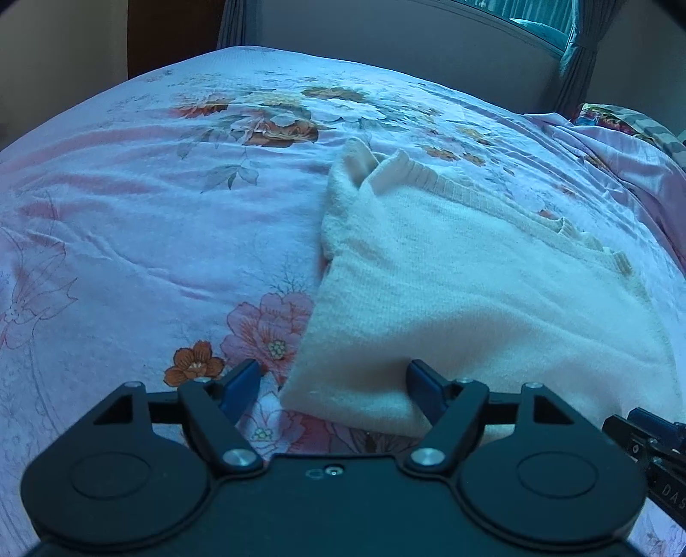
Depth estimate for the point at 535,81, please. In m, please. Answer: The depth is 1.23 meters.
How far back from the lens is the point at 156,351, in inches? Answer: I'd estimate 6 inches.
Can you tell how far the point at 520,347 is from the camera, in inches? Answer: 7 inches.
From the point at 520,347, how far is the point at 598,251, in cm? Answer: Roughly 26 centimeters.
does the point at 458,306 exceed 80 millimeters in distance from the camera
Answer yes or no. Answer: yes
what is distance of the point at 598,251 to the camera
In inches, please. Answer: About 12 inches.
